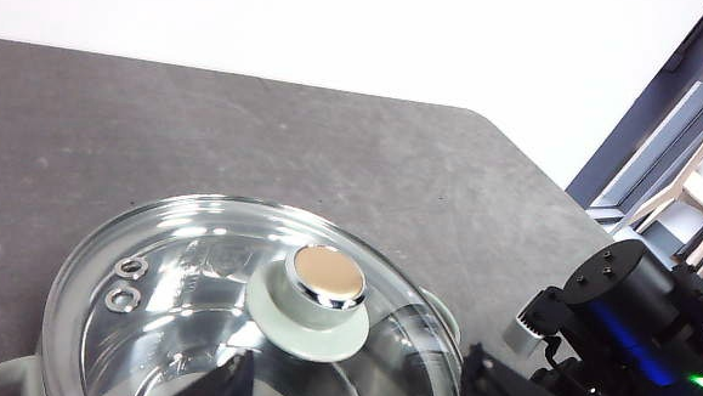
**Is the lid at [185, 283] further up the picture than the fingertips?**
Yes.

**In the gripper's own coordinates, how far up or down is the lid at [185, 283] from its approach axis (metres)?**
Down: 0.070 m.

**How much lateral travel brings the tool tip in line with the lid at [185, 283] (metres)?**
Left: 0.112 m.

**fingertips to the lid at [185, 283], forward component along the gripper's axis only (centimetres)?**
Roughly 21.1 cm.

